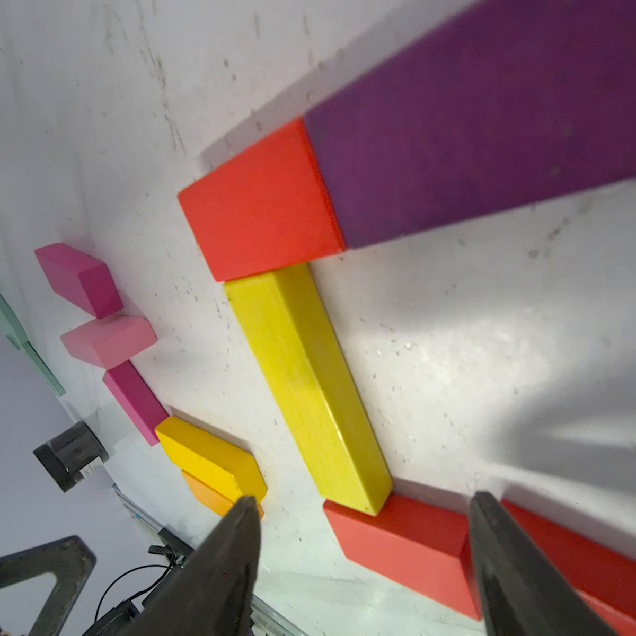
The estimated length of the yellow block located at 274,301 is nine centimetres.
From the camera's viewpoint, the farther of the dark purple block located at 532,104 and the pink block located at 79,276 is the pink block.
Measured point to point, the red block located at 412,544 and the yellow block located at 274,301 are nine centimetres apart.
